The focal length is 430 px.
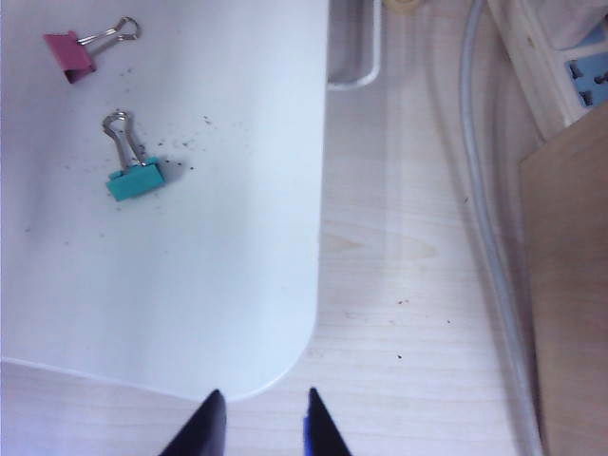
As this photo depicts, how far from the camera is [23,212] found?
8.74 inches

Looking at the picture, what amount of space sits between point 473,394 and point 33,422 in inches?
10.44

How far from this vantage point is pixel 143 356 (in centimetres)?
21.0

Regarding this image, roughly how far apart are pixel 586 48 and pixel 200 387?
1.035 feet

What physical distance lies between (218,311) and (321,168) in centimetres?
9.2

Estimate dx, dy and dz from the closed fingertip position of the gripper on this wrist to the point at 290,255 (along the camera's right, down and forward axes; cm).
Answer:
(-0.1, -2.2, 12.8)

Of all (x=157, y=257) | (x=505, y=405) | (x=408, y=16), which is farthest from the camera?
(x=408, y=16)

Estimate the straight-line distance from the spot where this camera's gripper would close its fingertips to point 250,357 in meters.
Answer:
0.121

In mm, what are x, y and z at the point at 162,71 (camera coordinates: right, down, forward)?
(-82, -86, 242)

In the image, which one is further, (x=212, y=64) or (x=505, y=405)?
(x=505, y=405)

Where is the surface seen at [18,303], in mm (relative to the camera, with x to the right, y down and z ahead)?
(-143, 38, 213)

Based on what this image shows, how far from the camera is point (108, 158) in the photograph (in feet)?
0.754

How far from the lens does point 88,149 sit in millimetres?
230

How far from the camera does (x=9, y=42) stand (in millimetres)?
242

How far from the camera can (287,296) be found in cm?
21.9

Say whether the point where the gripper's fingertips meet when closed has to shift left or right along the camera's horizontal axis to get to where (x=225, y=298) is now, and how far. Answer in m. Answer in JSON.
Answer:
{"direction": "left", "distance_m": 0.033}

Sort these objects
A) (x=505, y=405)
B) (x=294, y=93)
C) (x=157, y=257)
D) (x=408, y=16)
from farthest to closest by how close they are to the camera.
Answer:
(x=408, y=16) → (x=505, y=405) → (x=294, y=93) → (x=157, y=257)

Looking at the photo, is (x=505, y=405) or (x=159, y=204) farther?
(x=505, y=405)

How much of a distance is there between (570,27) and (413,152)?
0.396ft

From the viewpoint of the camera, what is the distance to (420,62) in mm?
319

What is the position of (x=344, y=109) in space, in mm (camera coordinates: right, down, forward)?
(25, -83, 308)

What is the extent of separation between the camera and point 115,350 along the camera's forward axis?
0.210 metres

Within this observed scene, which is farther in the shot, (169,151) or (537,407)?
(537,407)

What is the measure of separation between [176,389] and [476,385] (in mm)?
182

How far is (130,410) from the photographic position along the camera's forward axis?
258 millimetres

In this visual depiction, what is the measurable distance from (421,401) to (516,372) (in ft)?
0.211

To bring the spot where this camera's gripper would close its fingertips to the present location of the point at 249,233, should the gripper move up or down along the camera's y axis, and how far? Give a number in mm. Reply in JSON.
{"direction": "up", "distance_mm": 34}
